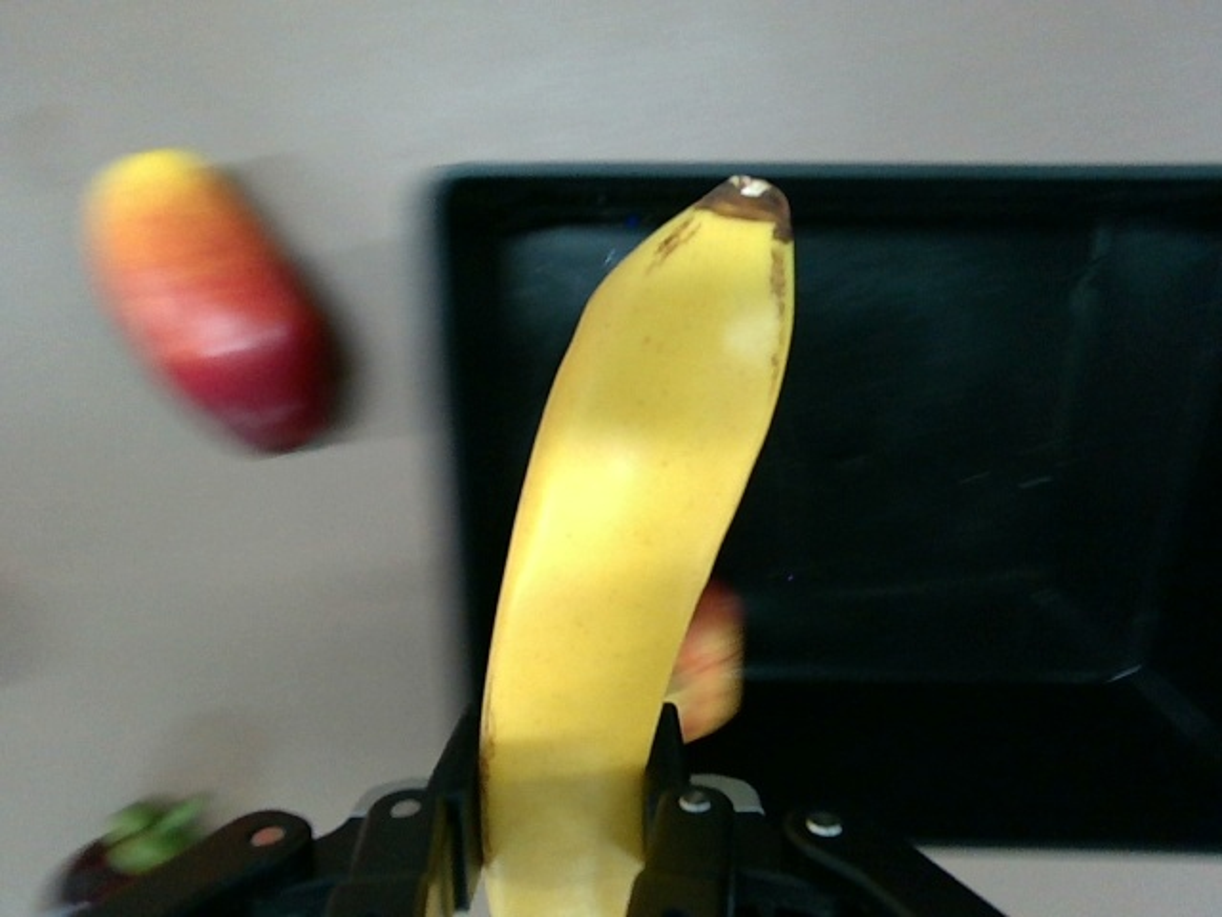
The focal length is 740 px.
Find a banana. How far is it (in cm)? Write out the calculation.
Pixel: (655, 421)
Opposite edges: (519, 516), (709, 571)
Size in pixels = √((709 - 519)² + (571 - 516)²) = 198 px
Physical size ≈ 3.3 cm
Depth = focal length · physical size / size in pixels = 740 · 3.3 / 198 = 12.3 cm
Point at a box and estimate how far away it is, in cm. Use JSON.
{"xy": [969, 558], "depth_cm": 34.6}
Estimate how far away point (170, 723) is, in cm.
39.0
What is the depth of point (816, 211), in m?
0.292
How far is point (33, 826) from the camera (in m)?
0.416
